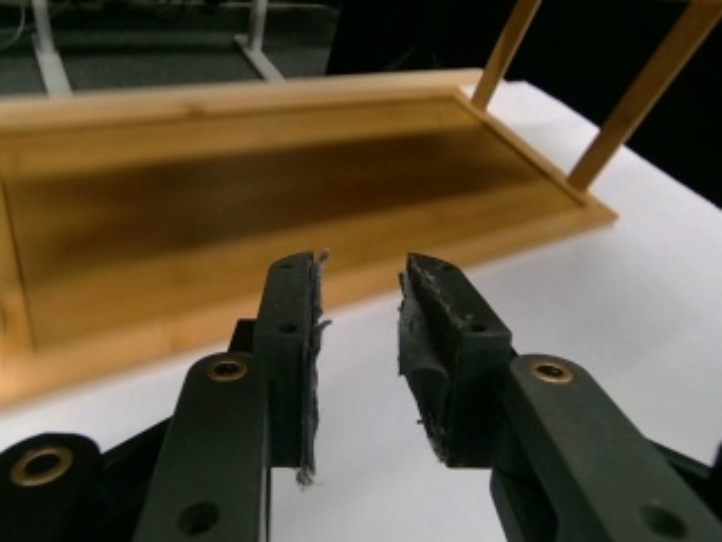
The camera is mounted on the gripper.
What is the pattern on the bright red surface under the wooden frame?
The surface is white, not red, and looks plain.
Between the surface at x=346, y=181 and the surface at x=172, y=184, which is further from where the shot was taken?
surface at x=346, y=181
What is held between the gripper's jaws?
Nothing, the jaws are empty.
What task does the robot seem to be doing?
The task isn't clear, but the open gripper is positioned near a wooden rack or shelf.
